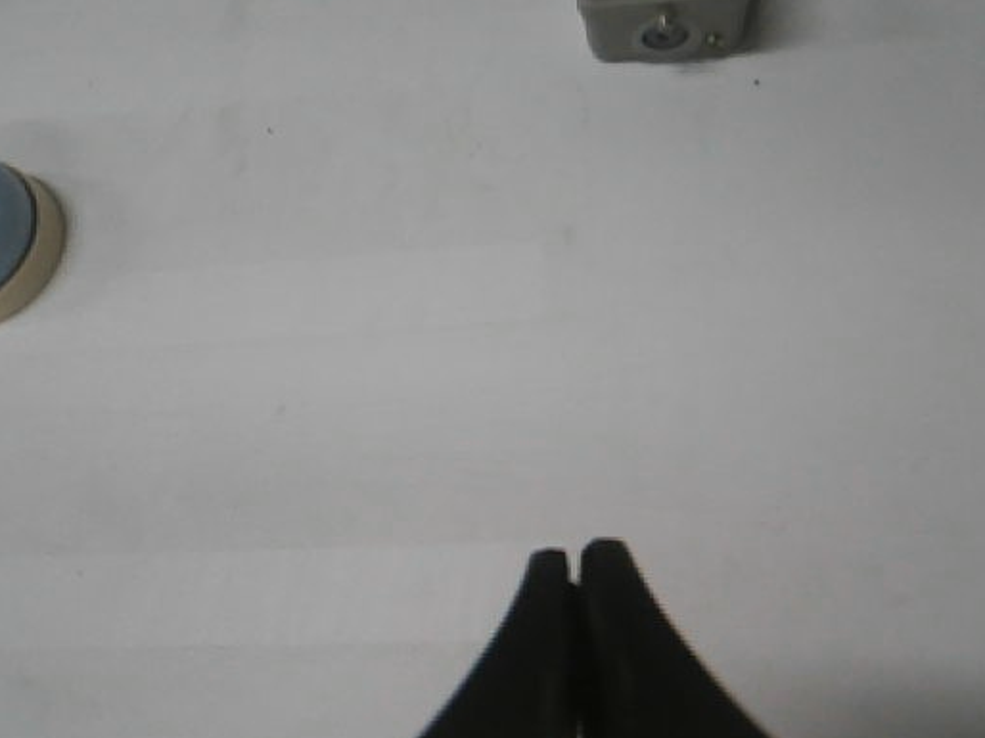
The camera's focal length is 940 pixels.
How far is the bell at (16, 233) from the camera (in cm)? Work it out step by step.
Real size ≈ 5.3 cm
Edge pixels: (16, 169), (16, 313)
Size in the image = 313 - 169 = 144 px
Depth = focal length · real size / size in the image = 940 · 5.3 / 144 = 34.6 cm
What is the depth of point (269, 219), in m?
0.352
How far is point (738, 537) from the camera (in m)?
0.299
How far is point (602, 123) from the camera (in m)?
0.352
